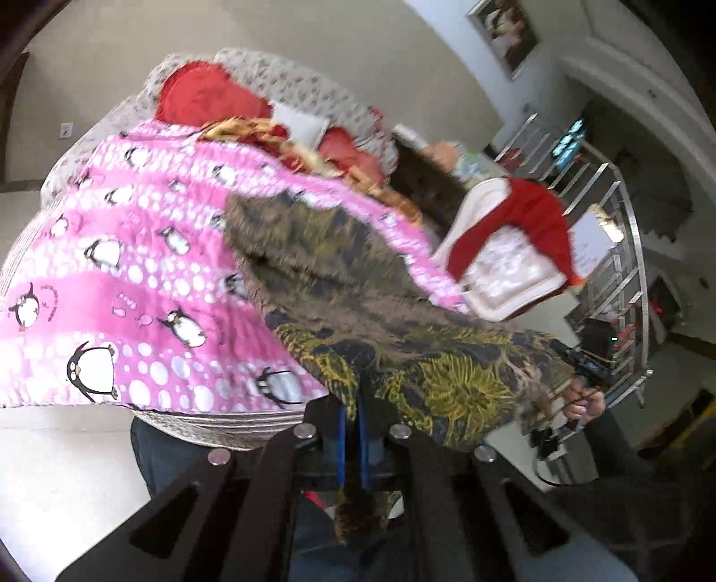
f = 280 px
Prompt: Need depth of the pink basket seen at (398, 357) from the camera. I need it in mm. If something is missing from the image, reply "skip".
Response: skip

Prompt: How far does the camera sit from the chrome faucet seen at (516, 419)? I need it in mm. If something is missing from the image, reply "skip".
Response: skip

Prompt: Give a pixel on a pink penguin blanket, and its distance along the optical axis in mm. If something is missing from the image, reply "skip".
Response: (134, 278), 227 mm

